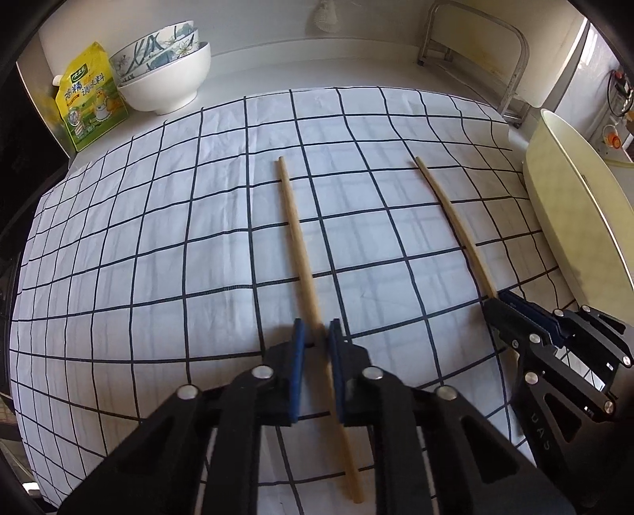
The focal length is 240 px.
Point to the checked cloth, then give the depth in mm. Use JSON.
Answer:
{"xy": [178, 238], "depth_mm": 149}

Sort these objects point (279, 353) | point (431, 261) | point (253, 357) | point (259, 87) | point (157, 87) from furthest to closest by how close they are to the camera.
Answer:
point (259, 87) > point (157, 87) > point (431, 261) > point (253, 357) > point (279, 353)

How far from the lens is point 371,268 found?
0.467 ft

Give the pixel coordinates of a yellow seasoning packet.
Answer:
(89,99)

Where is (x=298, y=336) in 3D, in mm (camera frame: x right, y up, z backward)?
(-8, -32, -106)

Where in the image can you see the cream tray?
[571, 222]

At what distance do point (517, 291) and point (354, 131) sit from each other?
19.4 centimetres

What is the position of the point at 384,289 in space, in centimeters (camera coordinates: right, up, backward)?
(4.0, -1.4, -13.7)

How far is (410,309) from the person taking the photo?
0.433 feet

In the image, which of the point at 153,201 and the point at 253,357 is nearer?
the point at 253,357

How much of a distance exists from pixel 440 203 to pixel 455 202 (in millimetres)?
15

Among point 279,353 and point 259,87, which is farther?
point 259,87

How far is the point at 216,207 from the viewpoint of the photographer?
160 mm

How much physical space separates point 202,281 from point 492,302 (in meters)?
0.182

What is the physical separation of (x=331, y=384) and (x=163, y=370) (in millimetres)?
99

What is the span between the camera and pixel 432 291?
0.136 metres

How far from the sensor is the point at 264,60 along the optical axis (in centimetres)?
27.9

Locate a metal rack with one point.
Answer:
(524,58)

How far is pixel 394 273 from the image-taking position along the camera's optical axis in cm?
14.1

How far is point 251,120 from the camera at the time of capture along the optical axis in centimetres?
19.6

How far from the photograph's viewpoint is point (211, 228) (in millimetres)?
152
